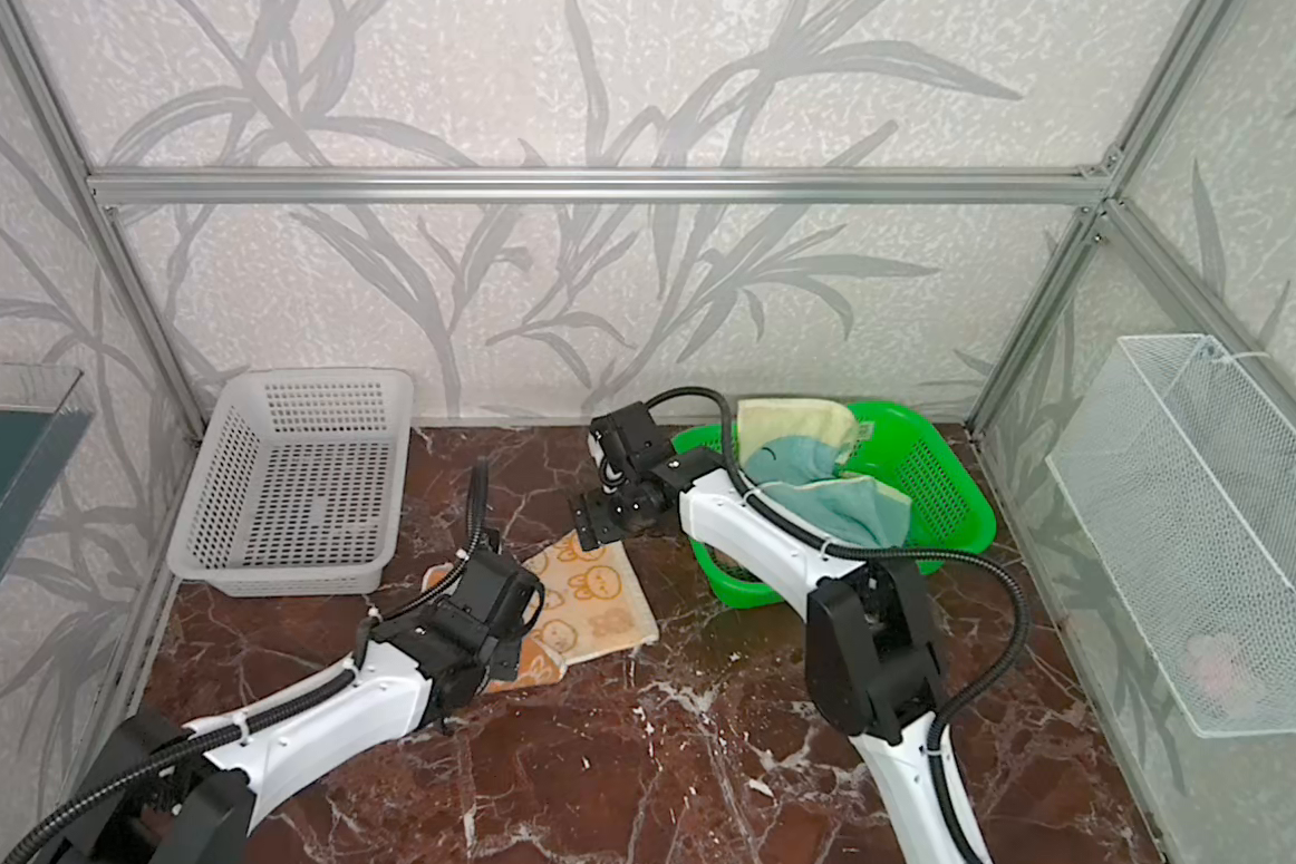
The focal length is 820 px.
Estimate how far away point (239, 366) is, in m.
1.196
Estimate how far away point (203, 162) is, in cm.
96.2
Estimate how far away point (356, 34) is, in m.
0.860
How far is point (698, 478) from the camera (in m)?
0.763
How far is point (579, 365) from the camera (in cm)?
121.0
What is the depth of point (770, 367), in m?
1.222
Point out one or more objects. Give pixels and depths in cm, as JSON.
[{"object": "pink object in wire basket", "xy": [1216, 668], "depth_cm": 76.9}, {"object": "white wire mesh basket", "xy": [1225, 602], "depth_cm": 80.3}, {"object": "white plastic basket", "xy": [299, 489], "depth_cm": 115.6}]
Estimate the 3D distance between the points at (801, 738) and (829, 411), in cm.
44.5
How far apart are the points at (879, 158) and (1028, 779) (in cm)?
72.7
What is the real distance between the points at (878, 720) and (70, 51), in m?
1.014
